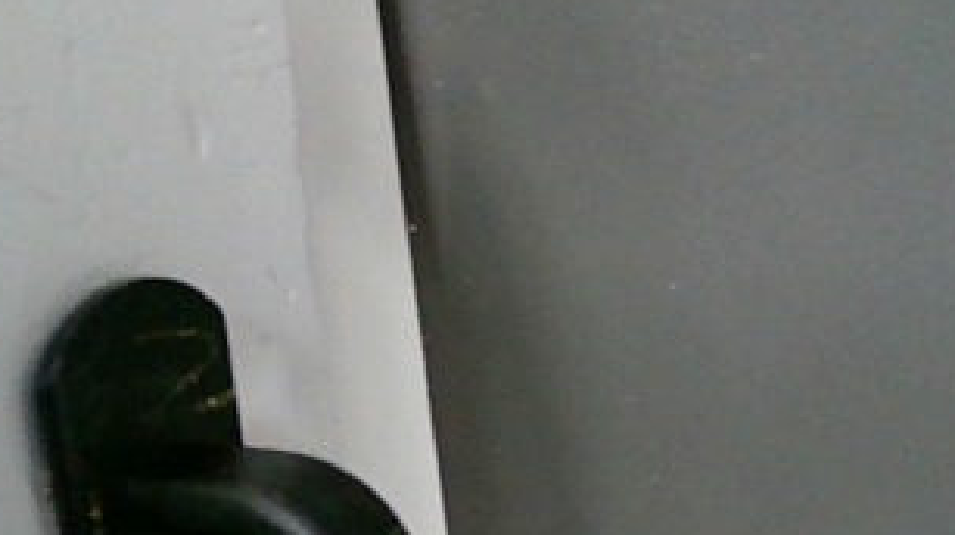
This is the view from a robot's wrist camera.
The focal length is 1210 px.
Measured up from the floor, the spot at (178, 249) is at 150 millimetres.
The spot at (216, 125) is 140 millimetres above the floor.
